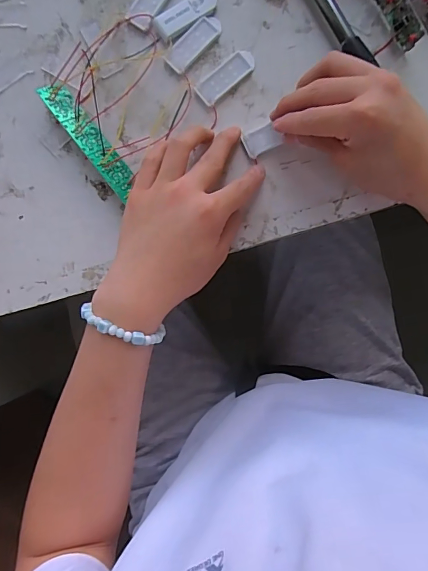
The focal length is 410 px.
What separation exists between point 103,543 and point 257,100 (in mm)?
388

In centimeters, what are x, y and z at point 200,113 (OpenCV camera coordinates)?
(-1.2, -14.8, 35.5)

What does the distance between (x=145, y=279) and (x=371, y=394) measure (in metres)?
0.249

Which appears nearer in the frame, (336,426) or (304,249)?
(336,426)

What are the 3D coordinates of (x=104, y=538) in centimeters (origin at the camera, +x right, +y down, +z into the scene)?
(-8.7, 20.1, 32.6)

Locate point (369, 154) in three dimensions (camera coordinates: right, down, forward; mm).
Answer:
(107, -90, 283)

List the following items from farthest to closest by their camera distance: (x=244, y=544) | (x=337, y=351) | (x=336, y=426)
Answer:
(x=337, y=351) → (x=336, y=426) → (x=244, y=544)

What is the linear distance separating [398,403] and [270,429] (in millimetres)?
115

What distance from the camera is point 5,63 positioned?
35.8cm

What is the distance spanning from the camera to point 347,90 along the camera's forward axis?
282 mm

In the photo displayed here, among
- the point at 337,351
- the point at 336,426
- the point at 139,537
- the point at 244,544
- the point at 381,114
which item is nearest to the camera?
the point at 244,544

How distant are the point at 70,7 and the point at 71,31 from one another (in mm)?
21

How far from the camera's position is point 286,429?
0.363m

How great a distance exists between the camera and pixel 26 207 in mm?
356

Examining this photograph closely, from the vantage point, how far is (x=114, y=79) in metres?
0.359

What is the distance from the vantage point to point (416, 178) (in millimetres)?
287

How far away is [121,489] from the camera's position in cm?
34.2

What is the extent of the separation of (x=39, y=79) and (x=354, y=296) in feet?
1.290

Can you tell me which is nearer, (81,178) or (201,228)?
(201,228)

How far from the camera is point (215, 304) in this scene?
578mm

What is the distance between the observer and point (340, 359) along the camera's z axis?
48.9 cm

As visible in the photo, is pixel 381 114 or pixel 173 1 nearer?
pixel 381 114

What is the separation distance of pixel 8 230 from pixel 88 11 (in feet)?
0.667
